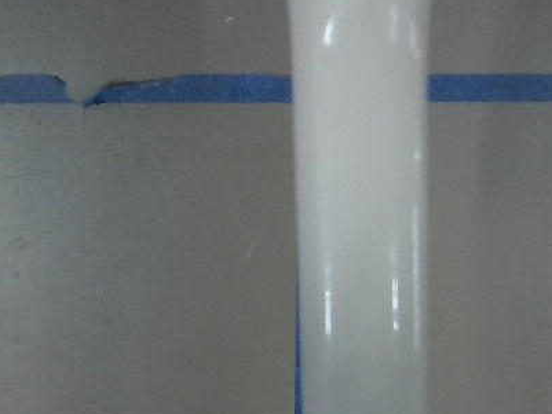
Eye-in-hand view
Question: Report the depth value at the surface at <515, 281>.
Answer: approx. 0.26 meters

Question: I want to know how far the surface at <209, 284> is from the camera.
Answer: approx. 0.26 meters

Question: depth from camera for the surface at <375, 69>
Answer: approx. 0.10 meters

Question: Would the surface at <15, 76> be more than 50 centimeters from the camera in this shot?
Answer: no

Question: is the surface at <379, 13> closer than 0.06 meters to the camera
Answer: no

